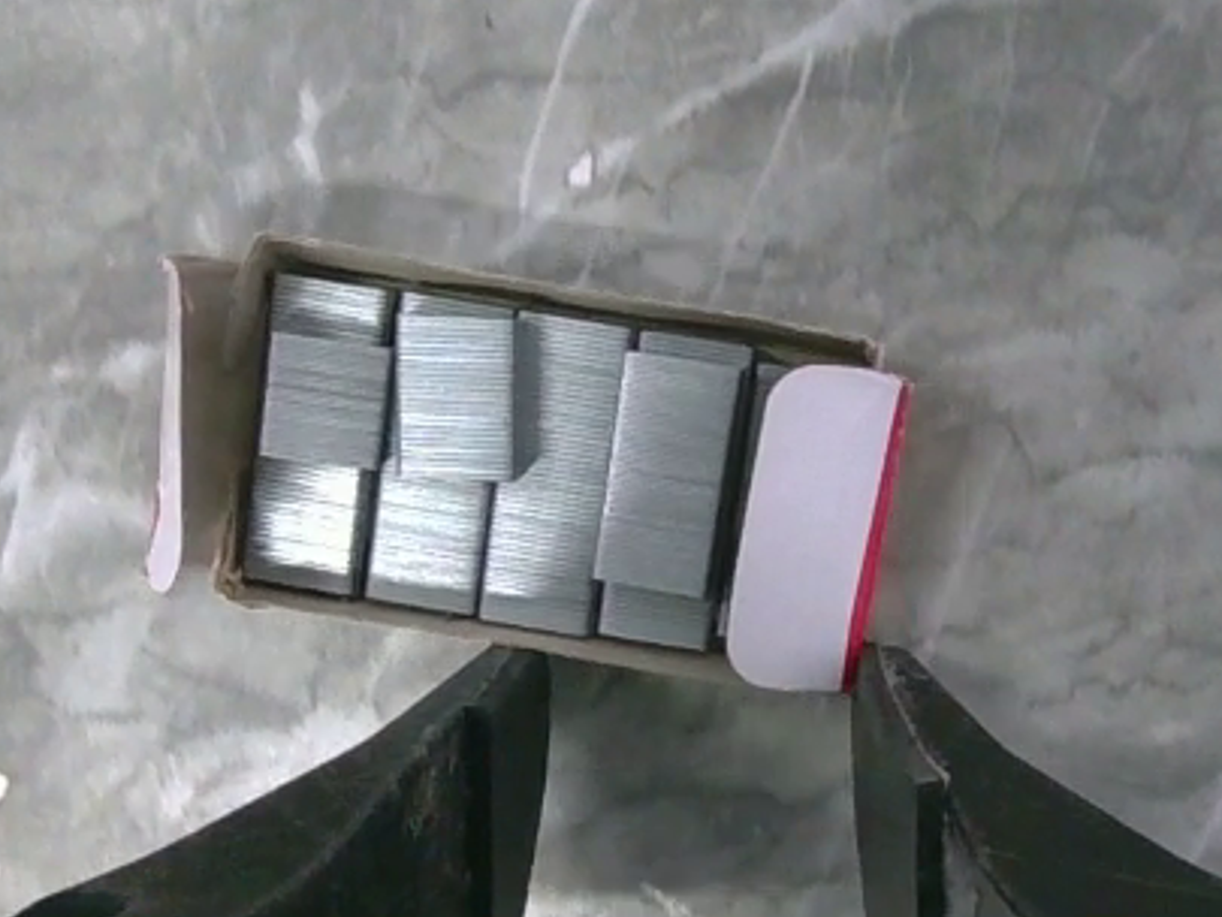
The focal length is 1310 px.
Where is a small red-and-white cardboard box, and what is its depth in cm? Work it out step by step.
Pixel: (825, 460)
Endpoints: (165, 403), (883, 522)
Span in pixels = sqrt((883 - 165)**2 + (522 - 403)**2) = 728 px
Real span ~ 7.7 cm
Distance from the camera = focal length * real span / span in pixels = 1310 * 7.7 / 728 = 13.9 cm
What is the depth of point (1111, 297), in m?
0.146
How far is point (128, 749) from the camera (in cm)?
15.7
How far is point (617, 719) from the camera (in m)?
0.155
